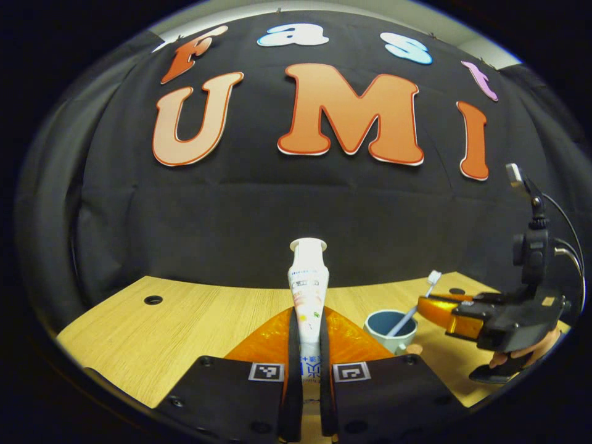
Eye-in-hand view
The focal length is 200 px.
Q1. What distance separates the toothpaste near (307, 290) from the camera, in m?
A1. ~0.129 metres

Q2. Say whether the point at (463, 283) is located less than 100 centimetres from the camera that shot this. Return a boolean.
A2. true

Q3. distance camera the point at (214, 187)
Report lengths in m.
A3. ~0.477 metres

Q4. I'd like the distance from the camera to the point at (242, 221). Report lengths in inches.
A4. ~19.6 inches

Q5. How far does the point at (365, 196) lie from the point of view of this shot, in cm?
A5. ~48.5 centimetres

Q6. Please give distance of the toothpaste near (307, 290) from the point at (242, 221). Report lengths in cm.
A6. ~40.1 centimetres

